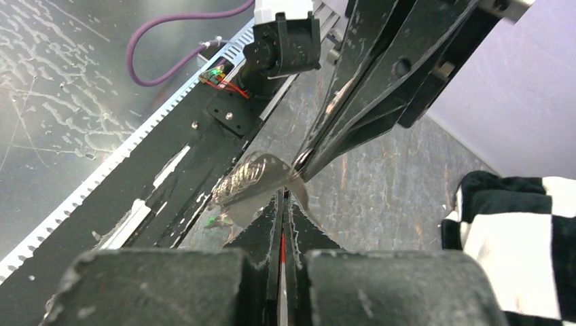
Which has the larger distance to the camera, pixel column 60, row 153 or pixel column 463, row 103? pixel column 463, row 103
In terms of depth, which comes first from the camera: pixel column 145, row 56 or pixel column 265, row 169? pixel column 265, row 169
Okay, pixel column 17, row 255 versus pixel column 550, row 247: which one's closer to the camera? pixel column 17, row 255
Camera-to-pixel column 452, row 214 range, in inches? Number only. 22.1
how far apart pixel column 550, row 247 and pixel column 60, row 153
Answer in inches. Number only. 26.1
